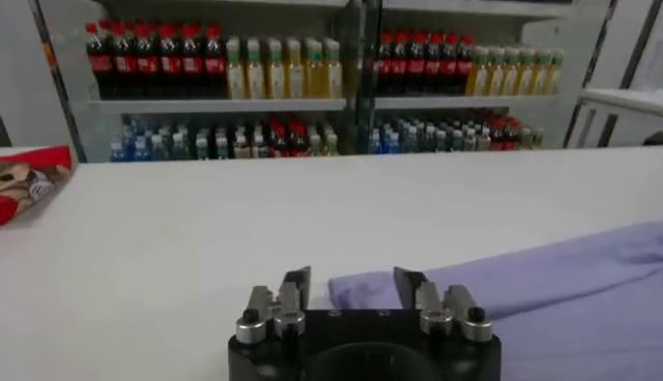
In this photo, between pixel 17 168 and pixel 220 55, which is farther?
pixel 220 55

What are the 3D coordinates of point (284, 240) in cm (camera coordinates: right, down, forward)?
(-5.0, 4.7, 36.1)

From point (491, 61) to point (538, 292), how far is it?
1374mm

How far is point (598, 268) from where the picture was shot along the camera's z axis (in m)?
0.334

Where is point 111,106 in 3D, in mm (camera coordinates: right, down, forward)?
(-750, -305, 1153)

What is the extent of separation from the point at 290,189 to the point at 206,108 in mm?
904

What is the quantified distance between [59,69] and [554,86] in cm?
188.9

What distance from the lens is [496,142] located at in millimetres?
1550

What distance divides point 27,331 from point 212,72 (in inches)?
43.66

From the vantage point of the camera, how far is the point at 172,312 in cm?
27.1

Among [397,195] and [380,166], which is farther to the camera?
[380,166]

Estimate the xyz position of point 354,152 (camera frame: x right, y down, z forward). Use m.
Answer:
(0.091, -0.170, 1.350)

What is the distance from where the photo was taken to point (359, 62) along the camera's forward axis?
1.190m

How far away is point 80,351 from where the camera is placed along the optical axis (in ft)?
0.778

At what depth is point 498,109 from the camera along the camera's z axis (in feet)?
5.871

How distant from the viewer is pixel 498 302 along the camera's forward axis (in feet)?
0.947

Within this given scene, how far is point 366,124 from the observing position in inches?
50.77

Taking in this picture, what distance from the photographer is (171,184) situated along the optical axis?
1.506 ft

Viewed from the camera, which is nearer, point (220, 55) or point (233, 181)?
point (233, 181)

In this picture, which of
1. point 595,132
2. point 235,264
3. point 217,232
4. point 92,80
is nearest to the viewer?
point 235,264

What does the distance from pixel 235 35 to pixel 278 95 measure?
1.280 ft

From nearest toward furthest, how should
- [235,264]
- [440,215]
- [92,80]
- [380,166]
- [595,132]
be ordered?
[235,264] < [440,215] < [380,166] < [92,80] < [595,132]

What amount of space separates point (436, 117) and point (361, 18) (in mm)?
752
